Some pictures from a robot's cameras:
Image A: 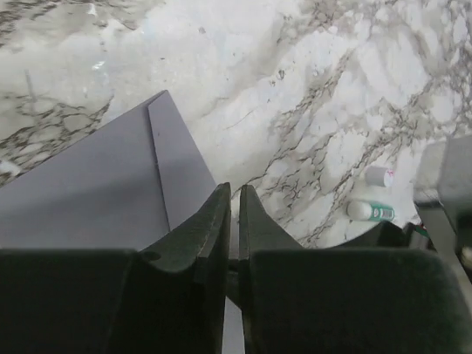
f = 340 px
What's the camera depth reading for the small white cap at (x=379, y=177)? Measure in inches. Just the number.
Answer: 13.7
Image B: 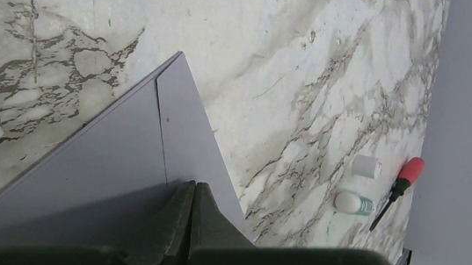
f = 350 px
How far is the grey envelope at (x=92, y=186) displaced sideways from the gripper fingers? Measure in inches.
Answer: 1.3 left
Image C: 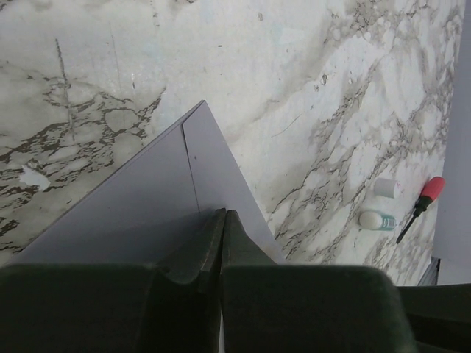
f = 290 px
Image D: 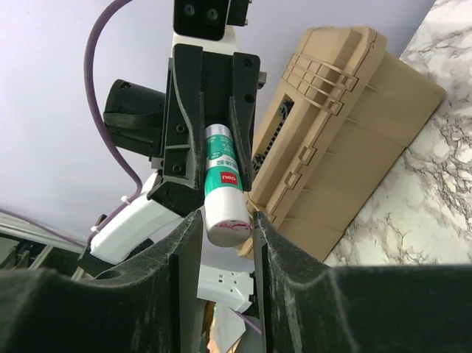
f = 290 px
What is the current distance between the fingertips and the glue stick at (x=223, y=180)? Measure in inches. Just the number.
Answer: 0.8
